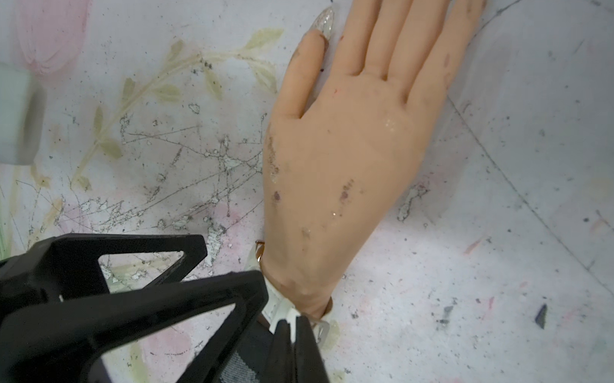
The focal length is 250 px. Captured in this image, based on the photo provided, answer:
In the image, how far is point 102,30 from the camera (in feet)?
0.682

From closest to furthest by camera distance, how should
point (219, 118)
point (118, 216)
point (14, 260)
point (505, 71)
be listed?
point (14, 260) < point (505, 71) < point (219, 118) < point (118, 216)

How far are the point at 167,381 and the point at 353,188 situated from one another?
24.3 cm

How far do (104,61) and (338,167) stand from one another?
231mm

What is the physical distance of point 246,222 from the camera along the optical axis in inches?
7.37

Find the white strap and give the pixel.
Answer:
[277,306]

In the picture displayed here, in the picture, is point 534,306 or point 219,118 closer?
point 534,306

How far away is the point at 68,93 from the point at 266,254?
25.1 cm

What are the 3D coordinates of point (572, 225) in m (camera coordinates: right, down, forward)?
(0.132, 0.016, 0.137)

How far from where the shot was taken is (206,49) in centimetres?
18.3

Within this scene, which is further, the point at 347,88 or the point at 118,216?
the point at 118,216

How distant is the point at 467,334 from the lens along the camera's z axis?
15.5 cm

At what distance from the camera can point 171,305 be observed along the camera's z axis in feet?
0.272

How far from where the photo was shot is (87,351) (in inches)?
2.46

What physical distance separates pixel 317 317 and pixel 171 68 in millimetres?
202

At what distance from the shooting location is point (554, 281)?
0.141m

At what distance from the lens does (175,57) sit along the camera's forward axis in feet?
0.624

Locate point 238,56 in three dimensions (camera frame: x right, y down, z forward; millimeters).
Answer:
(-49, -89, 176)
